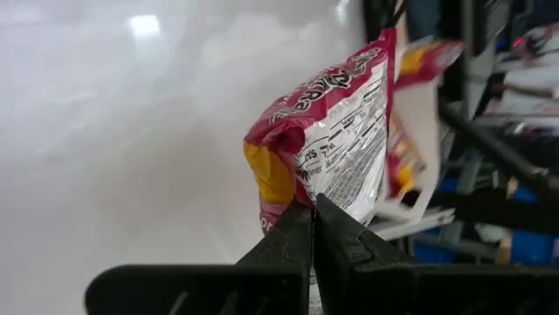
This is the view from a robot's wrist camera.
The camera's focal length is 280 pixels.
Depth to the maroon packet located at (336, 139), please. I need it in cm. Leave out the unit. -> 10.2
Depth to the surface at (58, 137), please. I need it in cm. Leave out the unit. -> 13.5
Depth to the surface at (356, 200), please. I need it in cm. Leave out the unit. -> 12.0
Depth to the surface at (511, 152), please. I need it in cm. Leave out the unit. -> 35.6
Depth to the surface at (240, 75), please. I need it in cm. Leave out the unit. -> 22.2
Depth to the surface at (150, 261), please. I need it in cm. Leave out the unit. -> 17.4
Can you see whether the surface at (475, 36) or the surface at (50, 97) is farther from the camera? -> surface at (475, 36)
